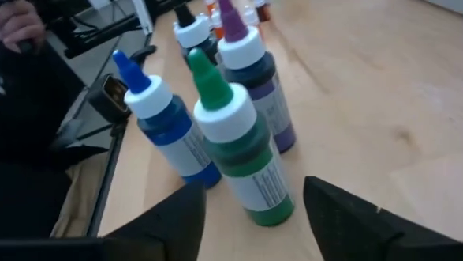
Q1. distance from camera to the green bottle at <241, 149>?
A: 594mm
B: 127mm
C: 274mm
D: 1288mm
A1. B: 127mm

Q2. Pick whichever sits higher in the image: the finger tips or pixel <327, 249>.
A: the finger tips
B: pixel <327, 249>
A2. A: the finger tips

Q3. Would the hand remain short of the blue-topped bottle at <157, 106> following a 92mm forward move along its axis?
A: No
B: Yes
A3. A: No

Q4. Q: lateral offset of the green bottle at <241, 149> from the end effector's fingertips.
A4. 6mm to the left

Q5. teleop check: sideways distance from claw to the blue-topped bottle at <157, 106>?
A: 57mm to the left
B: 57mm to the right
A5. A: 57mm to the left

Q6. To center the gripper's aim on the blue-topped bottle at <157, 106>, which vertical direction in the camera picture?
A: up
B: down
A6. A: up

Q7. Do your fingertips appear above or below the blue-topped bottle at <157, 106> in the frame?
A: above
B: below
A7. B: below

